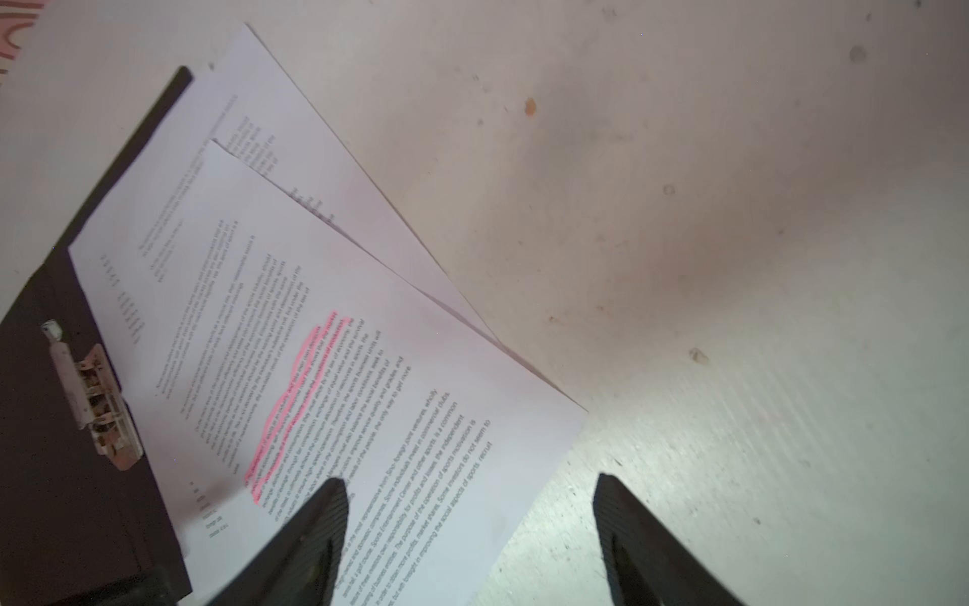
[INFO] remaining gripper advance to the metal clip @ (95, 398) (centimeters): 16.3
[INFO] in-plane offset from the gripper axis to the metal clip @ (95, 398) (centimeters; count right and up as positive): -31.2, -10.9
